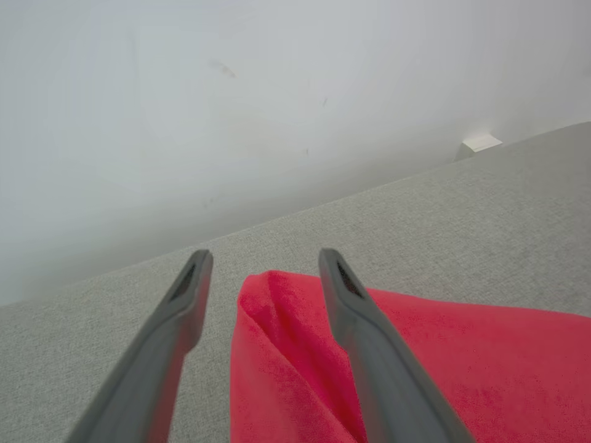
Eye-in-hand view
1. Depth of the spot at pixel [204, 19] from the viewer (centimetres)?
33.5 cm
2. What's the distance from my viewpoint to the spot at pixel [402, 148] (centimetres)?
61.2 cm
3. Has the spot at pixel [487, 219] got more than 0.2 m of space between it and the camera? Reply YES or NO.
YES
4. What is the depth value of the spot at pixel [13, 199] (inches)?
15.2 in
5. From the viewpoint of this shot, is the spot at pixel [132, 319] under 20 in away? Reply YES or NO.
YES
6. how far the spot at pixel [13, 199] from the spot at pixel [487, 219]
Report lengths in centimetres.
60.4 cm
